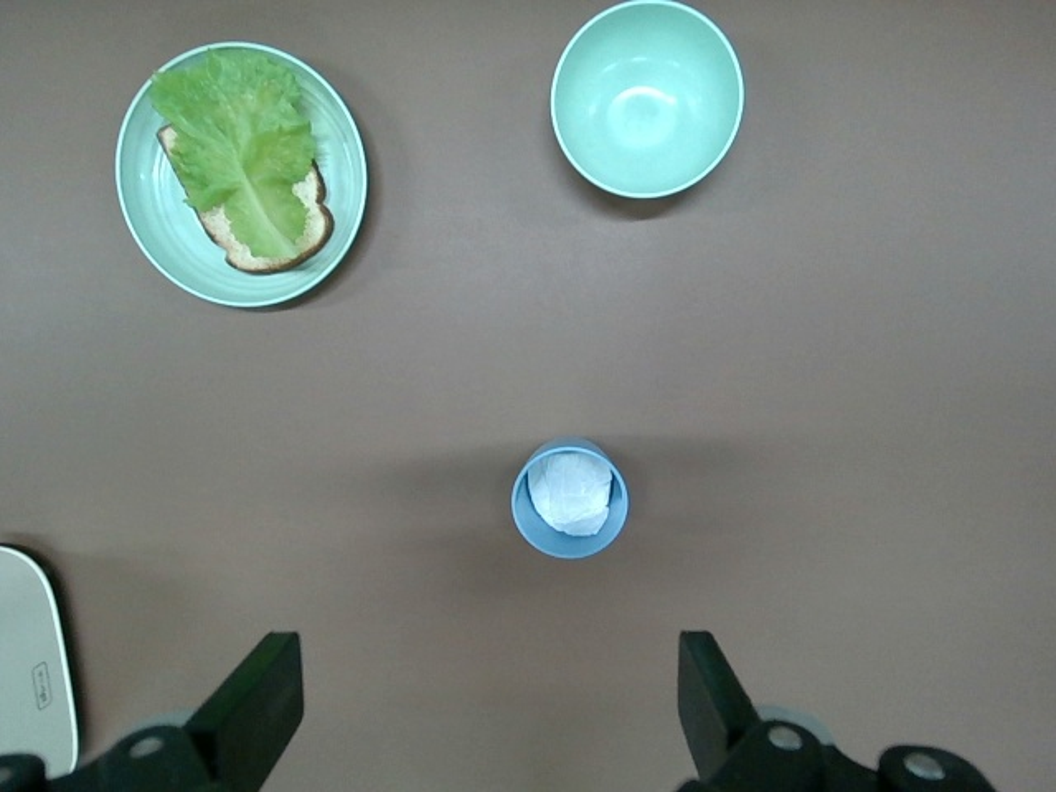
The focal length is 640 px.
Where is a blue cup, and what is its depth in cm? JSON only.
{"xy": [545, 537], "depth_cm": 47.7}
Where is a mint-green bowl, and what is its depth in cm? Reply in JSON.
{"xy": [647, 94], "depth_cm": 48.7}
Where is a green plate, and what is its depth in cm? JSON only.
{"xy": [167, 230], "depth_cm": 51.5}
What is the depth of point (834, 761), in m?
0.101
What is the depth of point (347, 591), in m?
0.563
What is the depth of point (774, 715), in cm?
55.8
